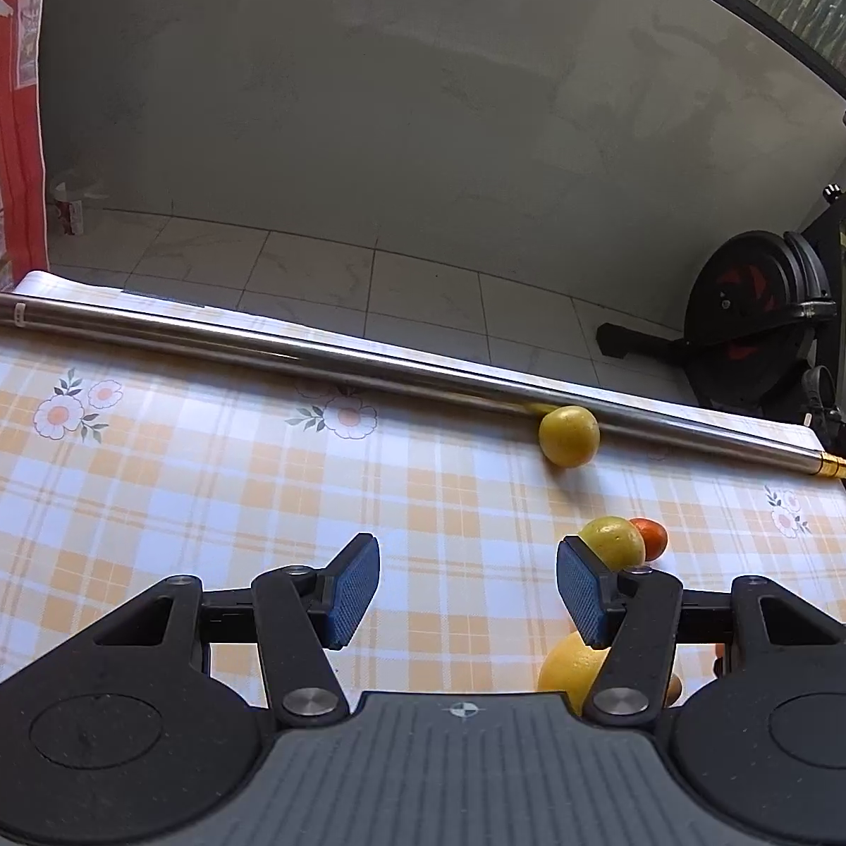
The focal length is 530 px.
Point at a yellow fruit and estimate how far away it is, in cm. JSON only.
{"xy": [567, 433], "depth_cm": 38.3}
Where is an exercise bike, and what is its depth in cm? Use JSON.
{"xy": [763, 344], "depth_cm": 111.4}
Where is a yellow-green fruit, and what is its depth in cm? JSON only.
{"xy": [571, 668], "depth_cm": 25.4}
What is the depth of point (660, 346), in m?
1.428
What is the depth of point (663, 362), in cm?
148.0
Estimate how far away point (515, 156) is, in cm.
120.0
